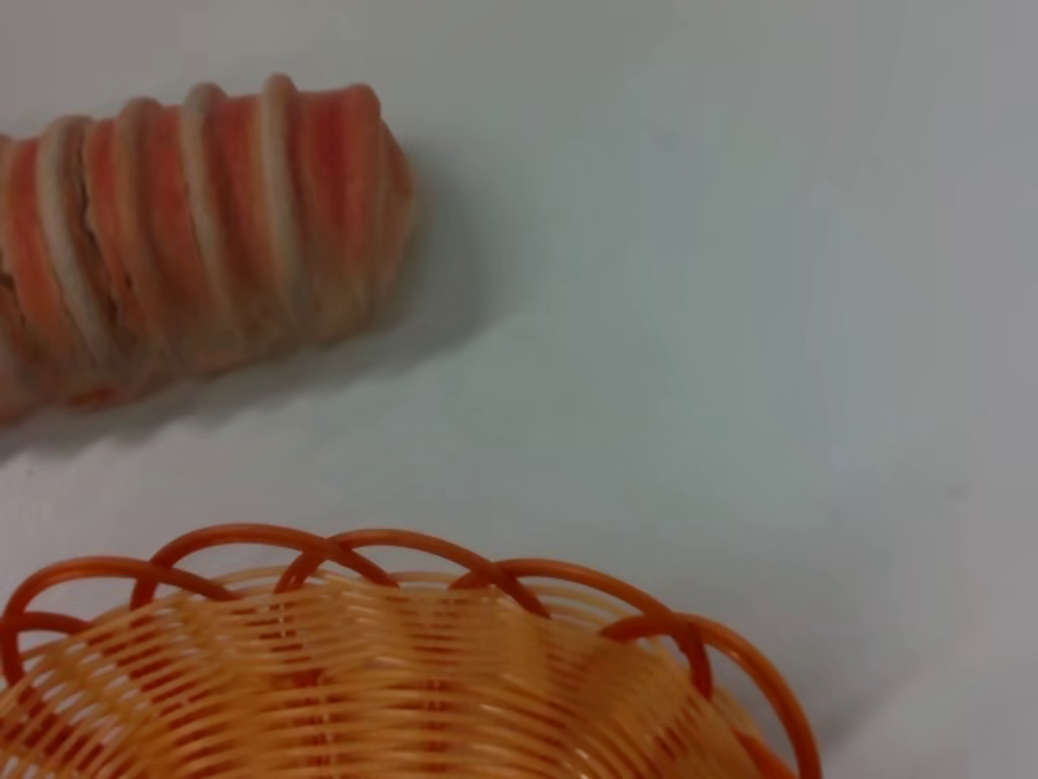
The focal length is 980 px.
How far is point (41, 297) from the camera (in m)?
0.208
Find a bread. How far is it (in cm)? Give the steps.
Position in the image: (197, 228)
Opposite edges: (163, 105), (222, 371)
Apparent size = sqrt((222 - 163)**2 + (371 - 105)**2) = 272 px
Real size ~ 6.0 cm
Distance from the camera = focal length * real size / apparent size = 980 * 6.0 / 272 = 21.6 cm
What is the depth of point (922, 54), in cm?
25.0
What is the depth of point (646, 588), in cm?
21.4
